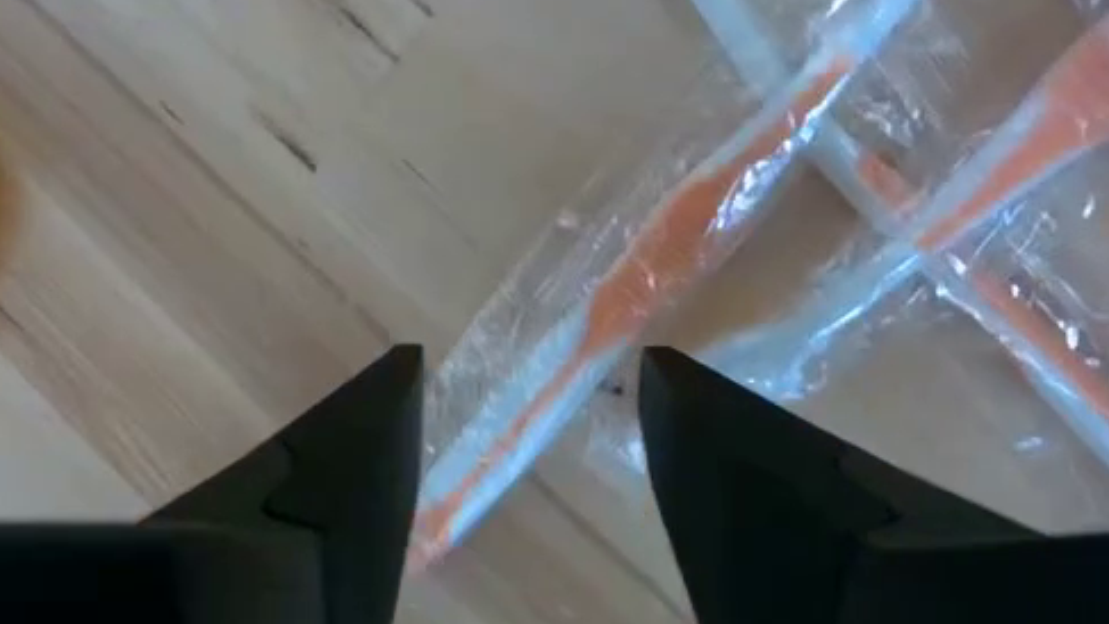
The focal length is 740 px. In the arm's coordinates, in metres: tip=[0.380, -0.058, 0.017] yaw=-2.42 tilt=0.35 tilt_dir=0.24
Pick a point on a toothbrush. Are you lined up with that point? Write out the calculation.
Toothbrush: at (693, 233)
Spot straight below the gripper: (563, 326)
Gap right in the image ≈ 0.021 m
Gap up in the image ≈ 0.018 m
Image right, in the arm's axes = (cos(yaw), sin(yaw)) = (cos(-2.42), sin(-2.42)) = (-0.751, -0.661)
Image up, in the arm's axes = (-sin(yaw), cos(yaw)) = (0.661, -0.751)
Move = gap right × image right + gap up × image up = 0.021 × (-0.751, -0.661) + 0.018 × (0.661, -0.751) = (-0.004, -0.027) m
New position = tip + move = (0.380, -0.058) + (-0.004, -0.027) = (0.376, -0.085) m
Length of the move = √((-0.004)² + (-0.027)²) = 0.027 m
Lined up (within 0.02 m)? 0.027 ≥ 0.02, so no
